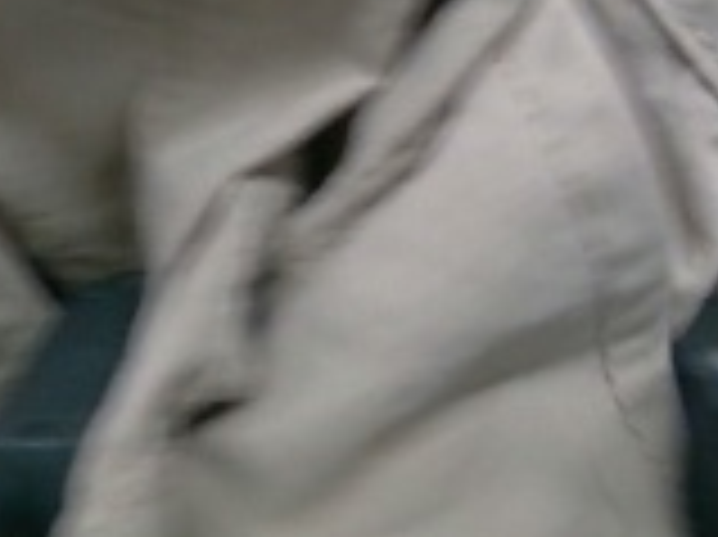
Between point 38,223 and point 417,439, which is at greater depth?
Point 38,223, by depth.
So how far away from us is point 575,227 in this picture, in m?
It's roughly 0.083 meters from the lens.
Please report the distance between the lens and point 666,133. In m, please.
Roughly 0.091 meters from the viewpoint.
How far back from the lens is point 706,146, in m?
Roughly 0.092 meters from the viewpoint.
